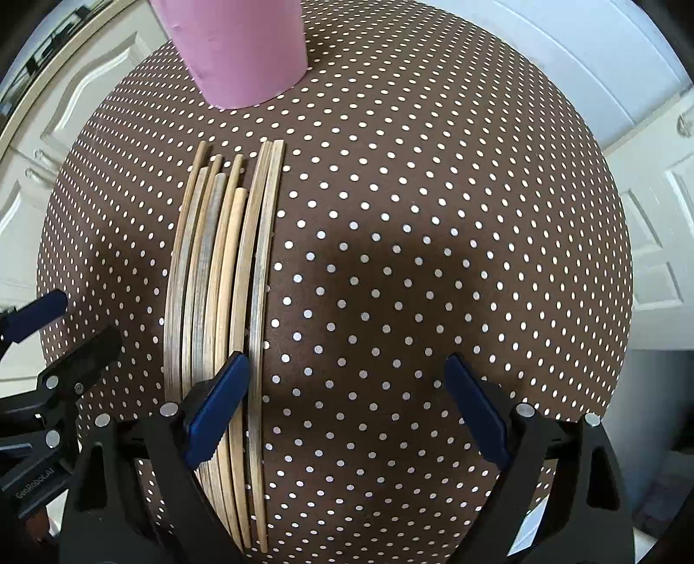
Point to the polka-dot tablecloth.

434,217

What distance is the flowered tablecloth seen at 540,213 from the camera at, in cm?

not found

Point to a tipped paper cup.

not in the image

Let me know whether the wooden chopsticks seen at 221,282 is farther from the camera than 20 cm. Answer yes or no.

no

